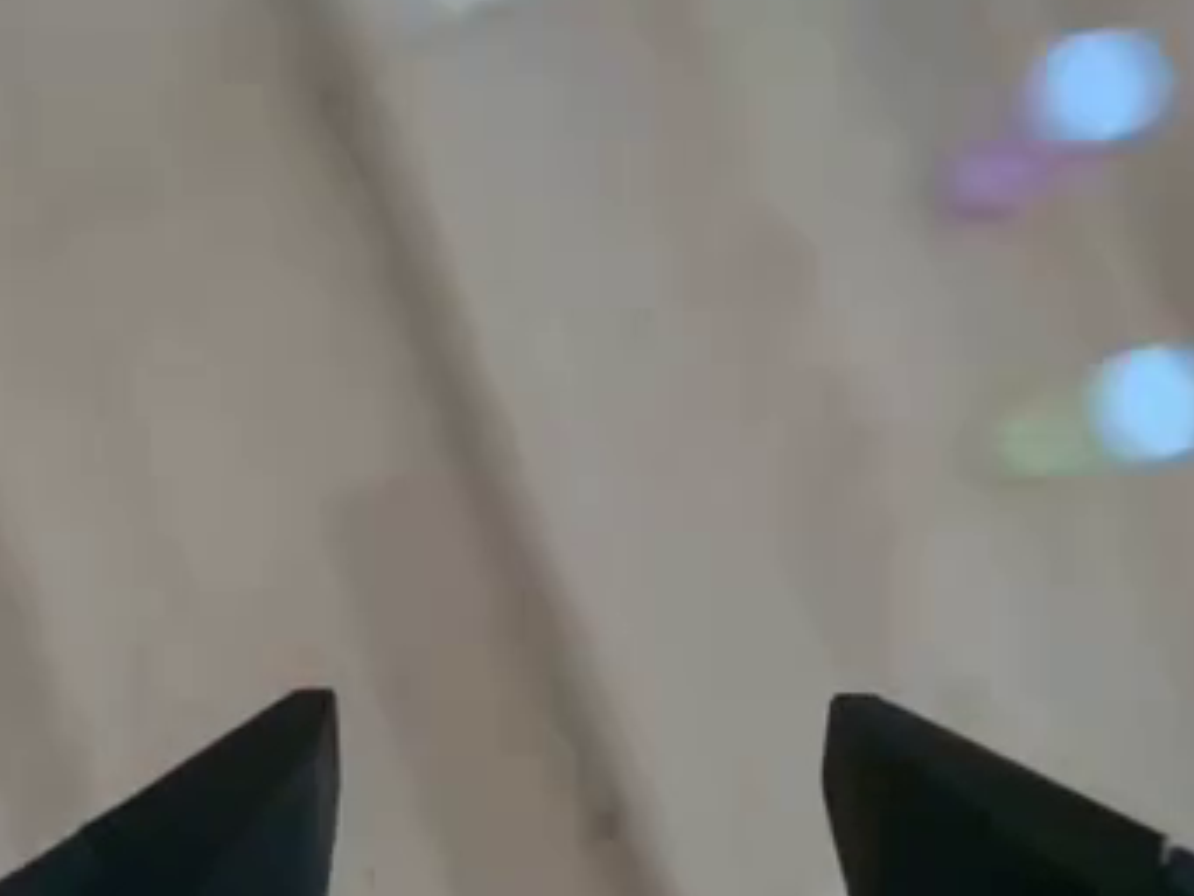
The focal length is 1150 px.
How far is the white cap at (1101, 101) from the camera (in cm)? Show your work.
Actual size ≈ 2.6 cm
Edges: (1101, 33), (1101, 145)
Size in the image = 145 - 33 = 112 px
Distance = focal length * actual size / size in the image = 1150 * 2.6 / 112 = 26.7 cm
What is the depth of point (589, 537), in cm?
31.6
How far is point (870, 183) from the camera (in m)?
0.33
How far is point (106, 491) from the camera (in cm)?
35.4
